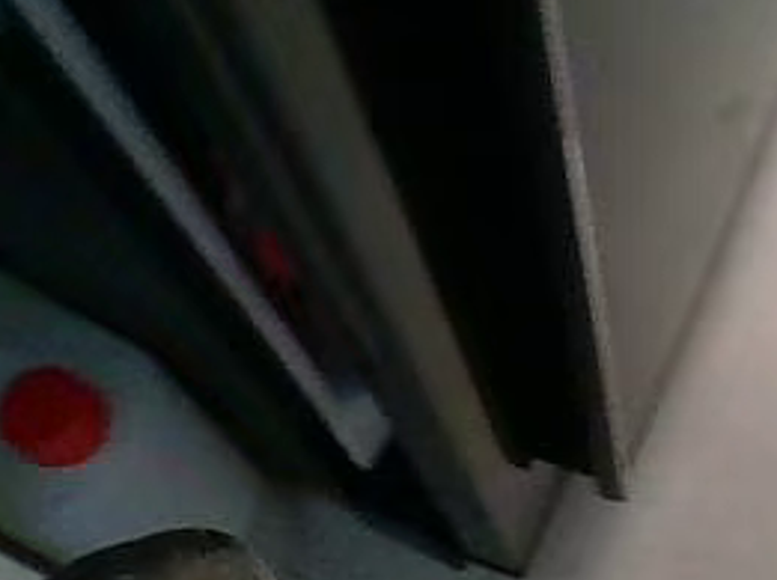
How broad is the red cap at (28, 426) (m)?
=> I'd say 0.045m.
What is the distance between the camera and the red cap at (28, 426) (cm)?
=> That's 49.7cm.
